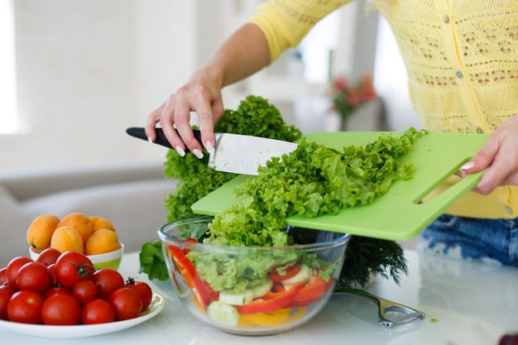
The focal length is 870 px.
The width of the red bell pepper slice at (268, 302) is 22 millimetres.
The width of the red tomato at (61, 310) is 47 millimetres.
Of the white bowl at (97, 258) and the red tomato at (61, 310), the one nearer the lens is the red tomato.
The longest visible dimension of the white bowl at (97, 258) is 138 millimetres.
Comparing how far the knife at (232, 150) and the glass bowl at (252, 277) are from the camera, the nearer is the glass bowl.
